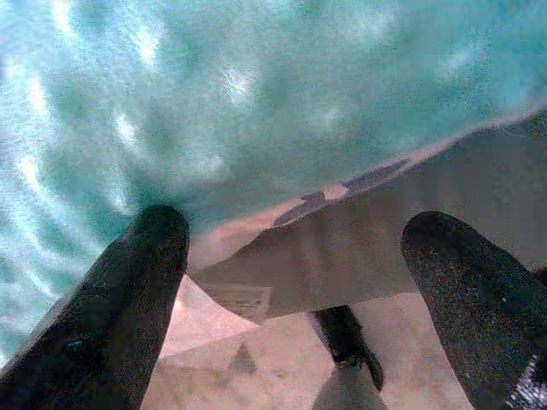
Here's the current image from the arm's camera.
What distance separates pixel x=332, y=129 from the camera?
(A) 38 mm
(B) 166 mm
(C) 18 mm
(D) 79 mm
D
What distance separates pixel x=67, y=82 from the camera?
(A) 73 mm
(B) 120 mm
A
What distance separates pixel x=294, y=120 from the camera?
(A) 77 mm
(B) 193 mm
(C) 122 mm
A
